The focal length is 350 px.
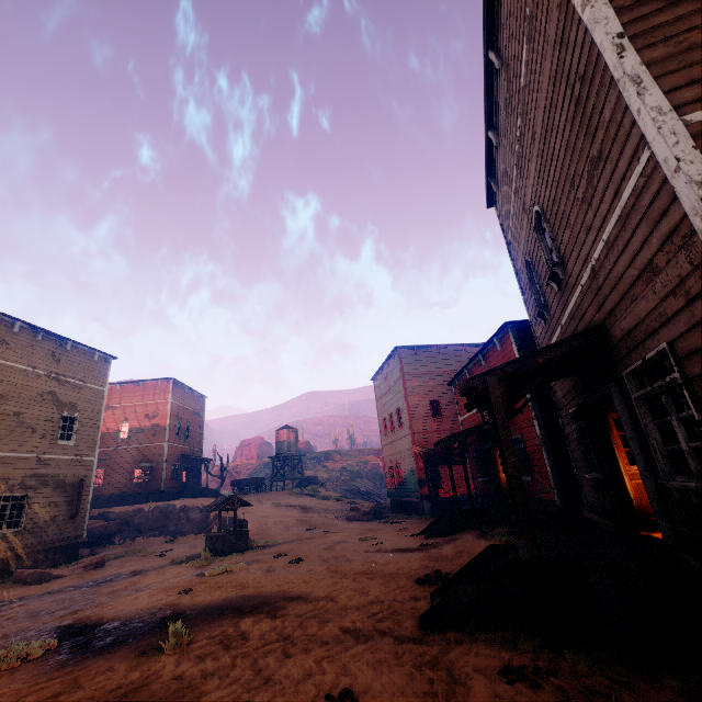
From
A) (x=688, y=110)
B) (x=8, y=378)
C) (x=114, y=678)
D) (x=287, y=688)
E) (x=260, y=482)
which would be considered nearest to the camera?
(x=688, y=110)

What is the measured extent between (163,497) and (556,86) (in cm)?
3634

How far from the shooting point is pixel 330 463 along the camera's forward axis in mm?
51344

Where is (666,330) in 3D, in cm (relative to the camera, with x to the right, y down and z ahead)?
(346, -22, 386)

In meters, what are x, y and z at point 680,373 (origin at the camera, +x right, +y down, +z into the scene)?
(3.50, 0.24, 3.72)

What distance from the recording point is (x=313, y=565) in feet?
36.0

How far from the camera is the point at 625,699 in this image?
3471 millimetres

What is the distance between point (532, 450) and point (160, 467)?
3095 cm

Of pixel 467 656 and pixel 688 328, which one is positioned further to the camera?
pixel 467 656

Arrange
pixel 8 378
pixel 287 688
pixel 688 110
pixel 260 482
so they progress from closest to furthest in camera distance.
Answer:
pixel 688 110
pixel 287 688
pixel 8 378
pixel 260 482

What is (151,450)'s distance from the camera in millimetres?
31797

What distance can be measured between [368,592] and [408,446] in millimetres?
16408

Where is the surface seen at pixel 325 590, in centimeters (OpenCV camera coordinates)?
(-60, 556, 815)

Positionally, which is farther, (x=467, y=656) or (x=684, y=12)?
(x=467, y=656)

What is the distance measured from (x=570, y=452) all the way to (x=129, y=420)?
1399 inches

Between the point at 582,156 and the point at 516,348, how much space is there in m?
8.34

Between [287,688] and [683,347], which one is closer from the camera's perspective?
[683,347]

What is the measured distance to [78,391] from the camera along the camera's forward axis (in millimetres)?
19375

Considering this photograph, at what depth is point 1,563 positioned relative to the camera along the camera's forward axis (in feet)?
48.6

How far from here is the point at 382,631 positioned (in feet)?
18.7

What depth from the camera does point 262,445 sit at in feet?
225

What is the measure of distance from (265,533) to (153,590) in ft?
37.2

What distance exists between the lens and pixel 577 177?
17.1ft
